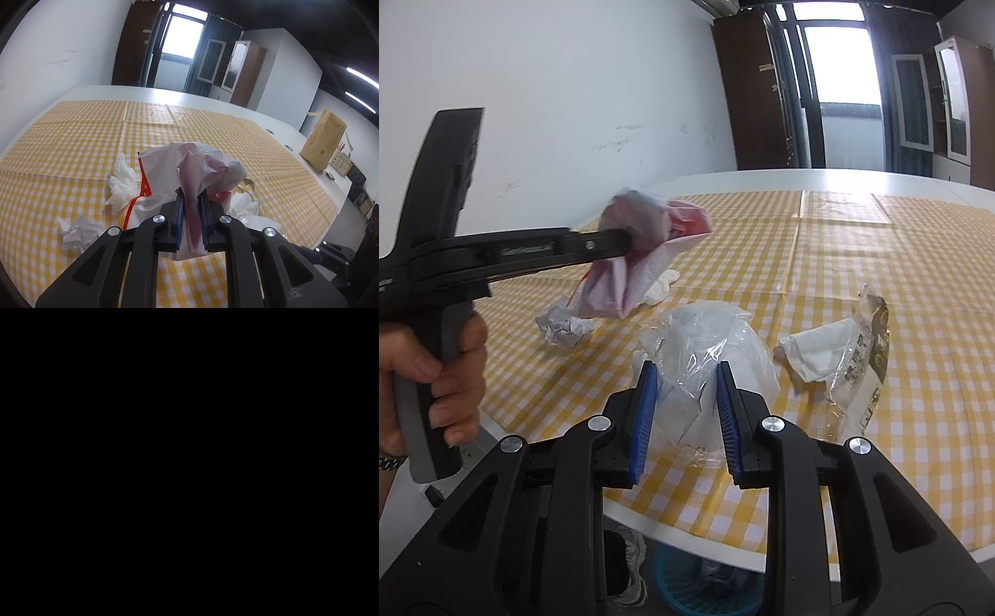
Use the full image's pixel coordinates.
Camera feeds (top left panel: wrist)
more remote of the surface at [297, 239] and the yellow checked cloth located at [71, 147] ... the yellow checked cloth located at [71, 147]
depth reading for the surface at [284, 147] ... 71.4 cm
measured depth of the surface at [310, 144] ... 63.1 cm
the surface at [197, 279] depth (from camera) ... 15.1 cm
lens-to-surface at [224, 245] distance ... 6.4 cm
the yellow checked cloth located at [71, 147] to the surface at [186, 45] dist ... 362.4 cm
distance from camera to the surface at [174, 274] ... 15.2 cm
the surface at [186, 45] camera range ... 273.9 cm
